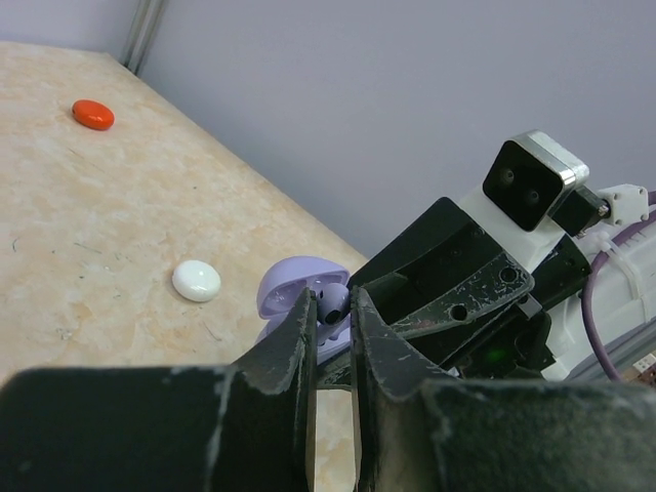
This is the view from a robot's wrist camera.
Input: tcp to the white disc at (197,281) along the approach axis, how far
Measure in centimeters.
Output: Around 15.1 cm forward.
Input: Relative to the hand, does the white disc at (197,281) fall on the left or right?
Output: The white disc at (197,281)? left.
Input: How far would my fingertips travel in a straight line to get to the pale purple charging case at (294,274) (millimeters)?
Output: The fingertips are 20 mm from the pale purple charging case at (294,274).
